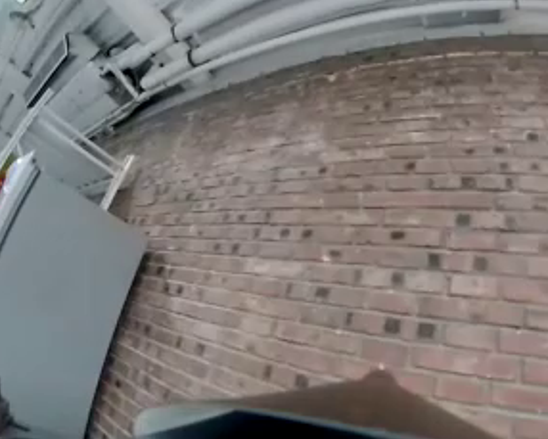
I'd like to know which is nearer the camera: point (263, 43) or point (154, 177).
point (263, 43)
For this image, is the camera closer to point (456, 14) or not, when compared with point (104, 426)?
nope
Find the distance between point (263, 43) and point (154, 177). (in meters) Just the number.
0.90
Estimate the distance from the camera to point (481, 22). (in meters) Just the number.
0.99
Find the distance between point (62, 370) and the camera. (in meters) Just the number.
0.81
Along the viewing direction, how far away is point (148, 186)? (in meters) Just the number.
1.54
